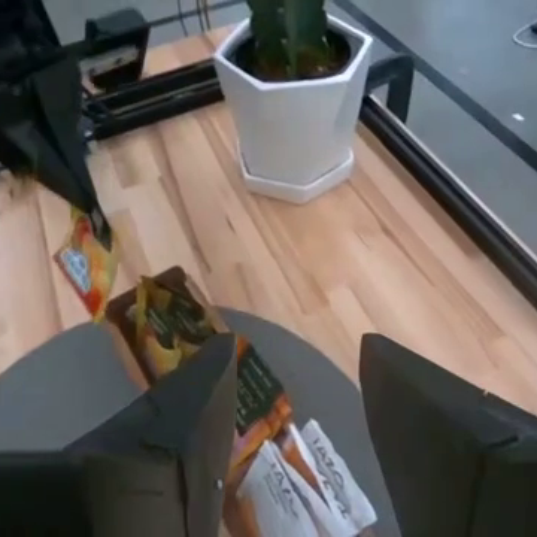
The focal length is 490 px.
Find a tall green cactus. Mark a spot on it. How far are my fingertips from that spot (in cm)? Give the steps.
Where the fingertips would meet: at (304, 354), depth ≈ 10.9 cm
Tall green cactus: at (279, 29), depth ≈ 40.2 cm
Forward = object depth - fingertip depth = 40.2 - 10.9 = 29.3 cm
Right of the fingertips ≈ 0.8 cm
Down from the fingertips ≈ -22.1 cm
Total distance = √(forward² + right² + down²) = √(29.3² + 0.8² + (-22.1)²) = 36.7 cm
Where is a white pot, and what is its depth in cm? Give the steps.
Location: (296, 117)
Opposite edges: (225, 96), (356, 116)
Size in pixels = √((356 - 225)² + (116 - 96)²) = 133 px
Actual size ≈ 12.6 cm
Depth = focal length · actual size / size in pixels = 490 · 12.6 / 133 = 46.4 cm
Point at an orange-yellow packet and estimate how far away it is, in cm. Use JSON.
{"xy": [87, 261], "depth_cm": 29.0}
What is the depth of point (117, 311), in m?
0.378
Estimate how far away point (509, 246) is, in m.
0.438
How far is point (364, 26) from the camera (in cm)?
233.9
